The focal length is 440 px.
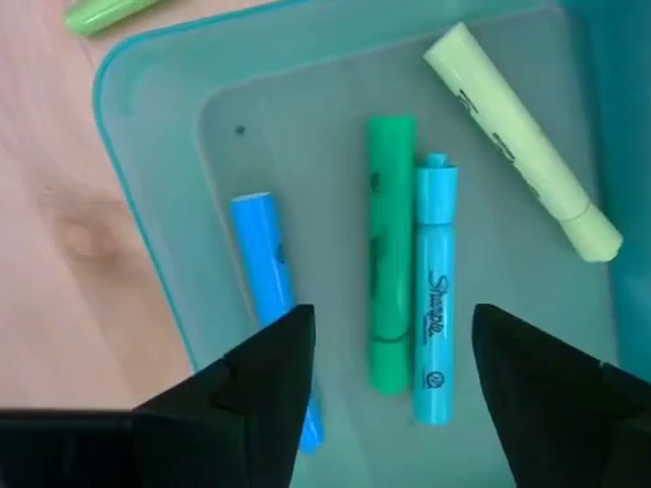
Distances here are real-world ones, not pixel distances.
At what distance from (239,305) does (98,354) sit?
6.9 cm

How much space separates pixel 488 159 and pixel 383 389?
0.112 metres

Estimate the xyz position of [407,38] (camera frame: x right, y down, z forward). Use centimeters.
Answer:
(3.4, -8.4, 17.9)

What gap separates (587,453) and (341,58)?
16.1 centimetres

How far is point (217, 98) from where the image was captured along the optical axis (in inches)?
7.09

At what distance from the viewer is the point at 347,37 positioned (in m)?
0.177

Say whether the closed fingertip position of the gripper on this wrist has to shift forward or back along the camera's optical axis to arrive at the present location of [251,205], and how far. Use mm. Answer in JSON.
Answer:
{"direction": "forward", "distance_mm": 62}

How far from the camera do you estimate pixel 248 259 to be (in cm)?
17.7

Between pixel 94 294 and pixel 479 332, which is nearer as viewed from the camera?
pixel 479 332

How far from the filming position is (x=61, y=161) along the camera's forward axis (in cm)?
18.3

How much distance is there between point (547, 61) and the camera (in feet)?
0.596

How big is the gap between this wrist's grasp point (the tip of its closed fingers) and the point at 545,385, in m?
0.044

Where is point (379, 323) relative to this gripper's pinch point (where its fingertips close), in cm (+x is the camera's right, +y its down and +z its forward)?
(0.9, 1.3, 7.5)

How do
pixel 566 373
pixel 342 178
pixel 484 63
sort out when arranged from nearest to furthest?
pixel 566 373 < pixel 484 63 < pixel 342 178

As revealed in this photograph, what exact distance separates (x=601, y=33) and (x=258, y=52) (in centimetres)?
13.8

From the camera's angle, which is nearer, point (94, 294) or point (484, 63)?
point (484, 63)

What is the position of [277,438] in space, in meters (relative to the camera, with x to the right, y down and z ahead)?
(-0.009, 0.036, 0.081)

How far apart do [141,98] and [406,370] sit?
0.524 feet

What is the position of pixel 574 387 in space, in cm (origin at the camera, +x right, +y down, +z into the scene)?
(3.8, 2.2, 6.5)

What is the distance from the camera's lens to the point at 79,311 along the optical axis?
0.197 metres

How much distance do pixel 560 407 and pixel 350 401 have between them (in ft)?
0.509

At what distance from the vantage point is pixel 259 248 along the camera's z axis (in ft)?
0.574

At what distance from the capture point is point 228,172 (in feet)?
0.612

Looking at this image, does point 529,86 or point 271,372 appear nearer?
point 271,372

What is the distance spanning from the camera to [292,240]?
19.4cm

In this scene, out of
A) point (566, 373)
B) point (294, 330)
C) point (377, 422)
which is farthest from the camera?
point (377, 422)

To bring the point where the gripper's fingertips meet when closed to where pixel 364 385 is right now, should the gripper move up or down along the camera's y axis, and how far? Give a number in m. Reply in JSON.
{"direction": "down", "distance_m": 0.048}
